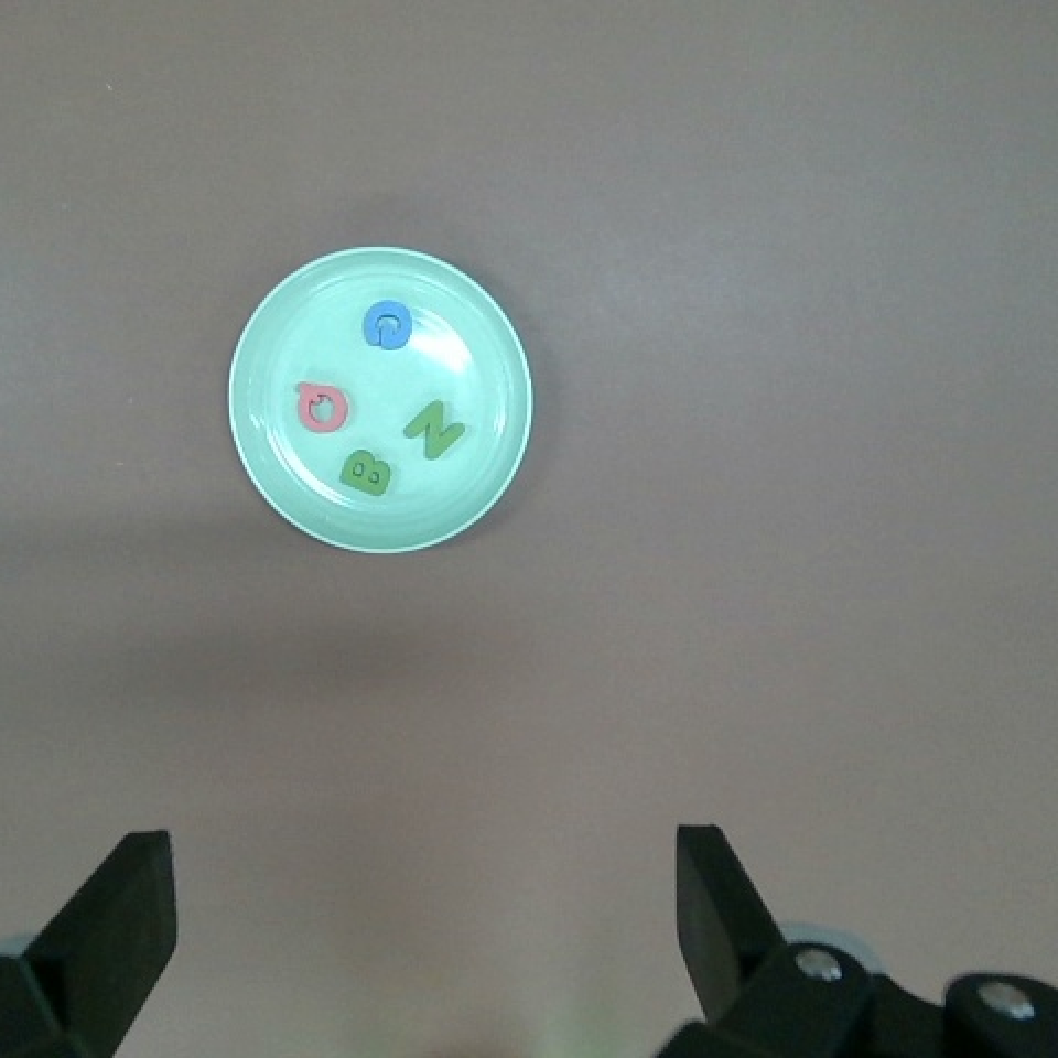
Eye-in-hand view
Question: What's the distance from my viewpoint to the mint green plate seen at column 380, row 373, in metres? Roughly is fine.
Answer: From the viewpoint of this photo, the mint green plate seen at column 380, row 373 is 0.57 metres away.

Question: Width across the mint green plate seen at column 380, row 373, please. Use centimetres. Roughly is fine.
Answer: Width-wise, the mint green plate seen at column 380, row 373 comes in at 20 centimetres.

